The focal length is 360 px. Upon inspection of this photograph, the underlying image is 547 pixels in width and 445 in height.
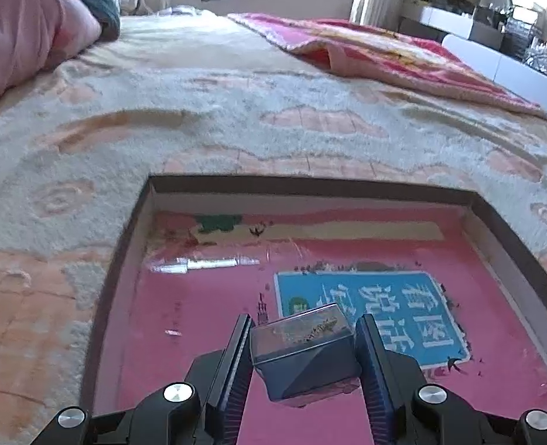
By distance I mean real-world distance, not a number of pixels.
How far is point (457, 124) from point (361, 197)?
399mm

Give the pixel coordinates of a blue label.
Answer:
(362, 311)

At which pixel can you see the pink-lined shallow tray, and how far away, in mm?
(116,276), 195 mm

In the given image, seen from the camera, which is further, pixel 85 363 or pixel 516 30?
pixel 516 30

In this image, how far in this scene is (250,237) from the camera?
11.03 inches

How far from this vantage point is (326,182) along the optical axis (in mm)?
299

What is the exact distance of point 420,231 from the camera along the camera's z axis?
0.310 metres

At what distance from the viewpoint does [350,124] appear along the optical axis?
496 mm

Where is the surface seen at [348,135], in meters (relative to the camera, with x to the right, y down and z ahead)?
(0.100, -0.118, 0.469)

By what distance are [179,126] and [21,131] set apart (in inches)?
9.14

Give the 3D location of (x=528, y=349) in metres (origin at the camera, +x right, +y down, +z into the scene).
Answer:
(0.188, 0.093, 0.207)

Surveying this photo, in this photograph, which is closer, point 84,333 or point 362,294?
point 84,333

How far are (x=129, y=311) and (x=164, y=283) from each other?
34 millimetres

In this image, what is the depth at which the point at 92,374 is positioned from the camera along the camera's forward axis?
0.142 meters

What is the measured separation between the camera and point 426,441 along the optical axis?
0.062m

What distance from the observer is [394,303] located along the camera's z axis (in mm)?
233

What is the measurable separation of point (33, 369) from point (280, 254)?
7.51 inches

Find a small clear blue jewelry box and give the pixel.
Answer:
(304,355)

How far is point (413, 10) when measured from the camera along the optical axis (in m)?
2.365

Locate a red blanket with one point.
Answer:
(392, 53)
